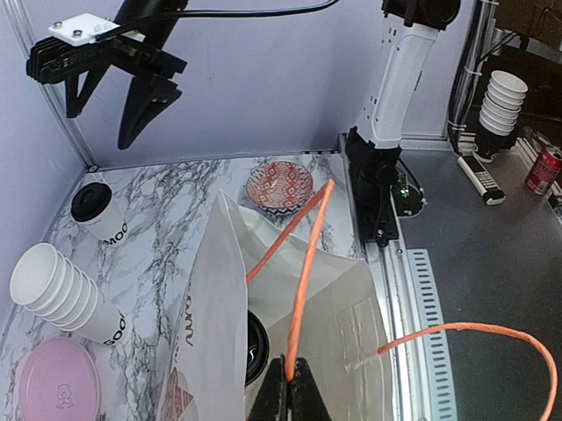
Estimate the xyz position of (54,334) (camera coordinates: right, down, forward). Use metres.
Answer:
(-0.432, 0.221, 0.406)

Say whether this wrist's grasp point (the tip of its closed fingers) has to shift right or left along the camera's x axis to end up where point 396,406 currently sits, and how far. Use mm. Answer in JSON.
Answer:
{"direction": "right", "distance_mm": 146}

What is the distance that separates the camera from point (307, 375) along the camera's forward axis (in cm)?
7.8

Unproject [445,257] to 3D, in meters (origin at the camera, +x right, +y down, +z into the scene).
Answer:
(0.273, 0.071, 0.457)

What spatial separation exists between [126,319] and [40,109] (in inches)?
23.30

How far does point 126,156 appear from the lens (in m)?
0.752

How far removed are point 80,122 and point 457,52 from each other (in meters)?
0.957

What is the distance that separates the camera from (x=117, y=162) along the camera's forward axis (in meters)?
0.769

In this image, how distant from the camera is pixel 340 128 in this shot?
0.679m

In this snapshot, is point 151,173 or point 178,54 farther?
point 151,173

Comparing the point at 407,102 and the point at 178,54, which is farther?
the point at 178,54

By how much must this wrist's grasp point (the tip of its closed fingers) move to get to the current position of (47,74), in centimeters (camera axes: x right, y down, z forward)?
(-15.4, -14.4, 4.0)

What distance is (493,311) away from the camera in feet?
1.255

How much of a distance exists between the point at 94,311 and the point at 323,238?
0.377 m

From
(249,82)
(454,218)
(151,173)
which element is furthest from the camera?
(151,173)

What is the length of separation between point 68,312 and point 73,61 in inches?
11.52

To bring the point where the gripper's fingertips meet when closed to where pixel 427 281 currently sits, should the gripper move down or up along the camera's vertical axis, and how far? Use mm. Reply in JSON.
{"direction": "down", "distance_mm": 52}

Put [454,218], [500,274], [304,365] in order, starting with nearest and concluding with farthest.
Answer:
[304,365]
[500,274]
[454,218]

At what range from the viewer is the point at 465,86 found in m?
0.533

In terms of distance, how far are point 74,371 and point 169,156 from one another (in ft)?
1.895

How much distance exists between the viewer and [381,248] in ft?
1.583

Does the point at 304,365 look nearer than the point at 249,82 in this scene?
Yes

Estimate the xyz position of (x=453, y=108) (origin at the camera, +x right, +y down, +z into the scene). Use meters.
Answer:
(0.392, -0.254, 0.591)

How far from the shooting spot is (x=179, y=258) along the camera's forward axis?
50.1 cm

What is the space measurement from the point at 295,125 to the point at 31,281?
0.610 m

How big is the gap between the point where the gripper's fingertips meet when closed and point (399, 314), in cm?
36.7

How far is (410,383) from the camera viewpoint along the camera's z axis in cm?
33.8
